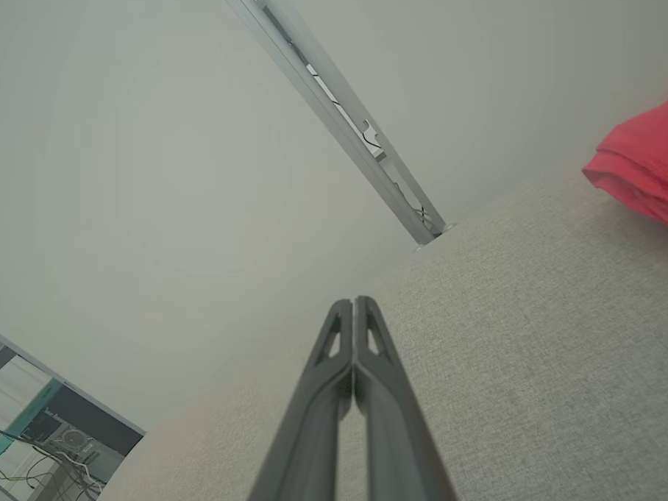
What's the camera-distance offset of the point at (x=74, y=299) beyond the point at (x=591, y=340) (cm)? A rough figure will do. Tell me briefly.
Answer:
Estimated 66 cm.
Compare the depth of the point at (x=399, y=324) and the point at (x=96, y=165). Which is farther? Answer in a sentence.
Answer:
I think the point at (x=96, y=165).
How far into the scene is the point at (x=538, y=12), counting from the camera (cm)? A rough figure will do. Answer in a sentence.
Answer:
The depth is 55 cm.
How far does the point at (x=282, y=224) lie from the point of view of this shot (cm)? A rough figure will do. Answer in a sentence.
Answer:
The point at (x=282, y=224) sits about 75 cm away.
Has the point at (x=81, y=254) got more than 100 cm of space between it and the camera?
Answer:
no
